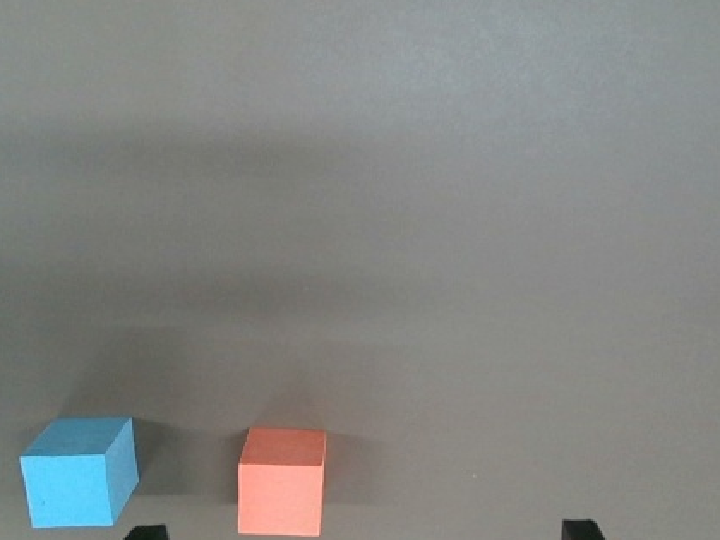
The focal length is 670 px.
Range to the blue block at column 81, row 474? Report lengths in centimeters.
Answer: 47.2 centimeters
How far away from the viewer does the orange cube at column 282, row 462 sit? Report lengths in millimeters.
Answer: 492 millimeters
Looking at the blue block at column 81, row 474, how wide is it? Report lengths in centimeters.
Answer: 8.0 centimeters
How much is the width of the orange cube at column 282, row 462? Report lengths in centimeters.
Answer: 6.2 centimeters
